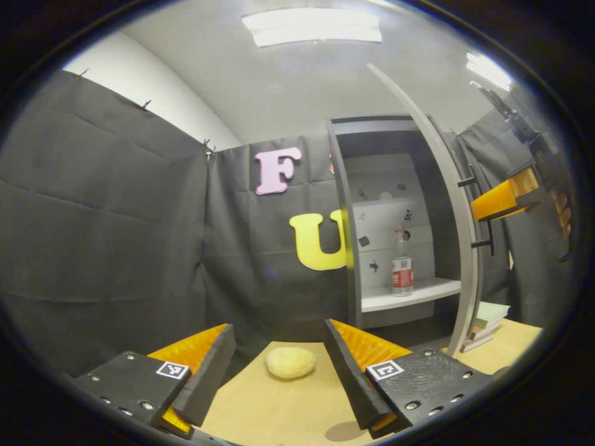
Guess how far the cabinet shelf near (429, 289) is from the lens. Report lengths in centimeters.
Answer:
Estimated at 51.8 centimeters.
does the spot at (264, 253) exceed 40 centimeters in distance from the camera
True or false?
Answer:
true
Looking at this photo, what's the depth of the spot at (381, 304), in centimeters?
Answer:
I'd estimate 48.5 centimeters.
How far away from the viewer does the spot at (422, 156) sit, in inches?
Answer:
That's 26.8 inches.
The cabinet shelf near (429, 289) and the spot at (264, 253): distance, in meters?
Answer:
About 0.792 meters apart.
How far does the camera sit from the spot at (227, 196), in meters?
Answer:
Depth: 1.144 meters.
